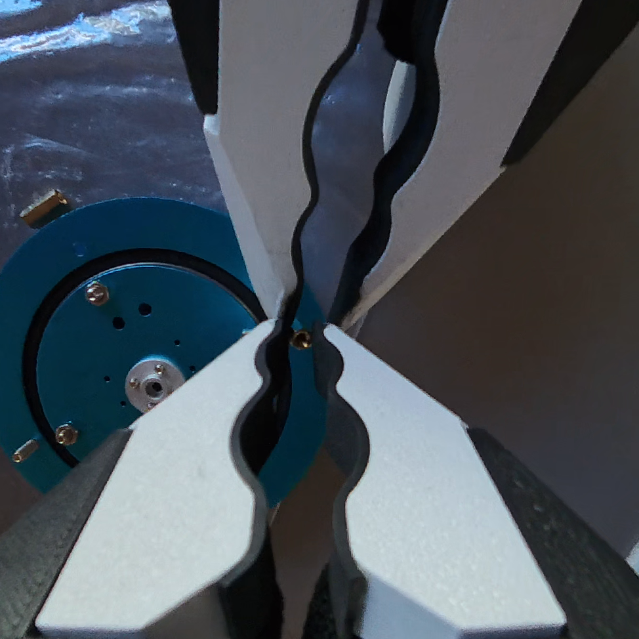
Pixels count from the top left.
Can you tell if the surface at column 334, row 491 is closer to the camera than the surface at column 458, row 515? Yes or no? -> No
Report the depth value at the surface at column 371, row 394. Use m. -> 0.104
Camera distance of the surface at column 615, row 296? Use m. -> 0.206
What is the distance between the camera and the surface at column 285, row 455? Use m. -> 0.183
Camera-to-surface at column 601, row 210 range? Use m. -> 0.200
